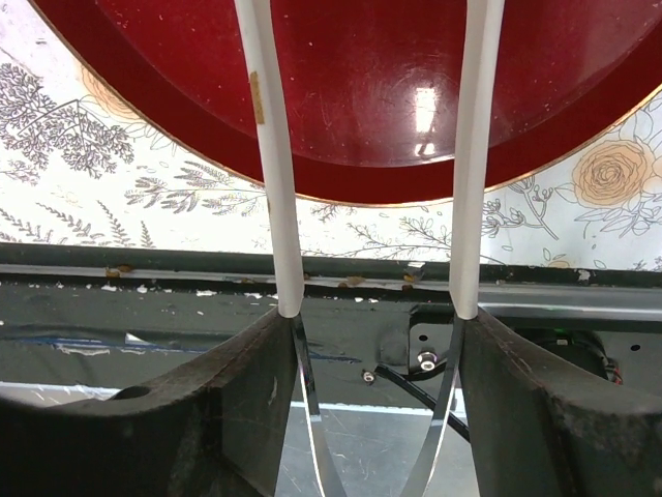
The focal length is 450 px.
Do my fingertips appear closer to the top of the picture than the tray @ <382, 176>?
No.
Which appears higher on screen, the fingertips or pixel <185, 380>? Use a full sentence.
The fingertips are higher in the image.
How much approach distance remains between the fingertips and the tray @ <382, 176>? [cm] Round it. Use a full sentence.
Projected onto the approach axis, the distance from the fingertips to the tray @ <382, 176> comes to 10 centimeters.
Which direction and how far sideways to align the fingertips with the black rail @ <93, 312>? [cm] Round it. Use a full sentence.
Seen from the wrist camera, the black rail @ <93, 312> is offset from the fingertips by 22 centimeters left.
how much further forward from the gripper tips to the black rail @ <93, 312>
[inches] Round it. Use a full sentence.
The gripper's remaining advance to be level with the black rail @ <93, 312> is 4 inches.
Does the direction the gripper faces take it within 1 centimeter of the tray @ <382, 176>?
no
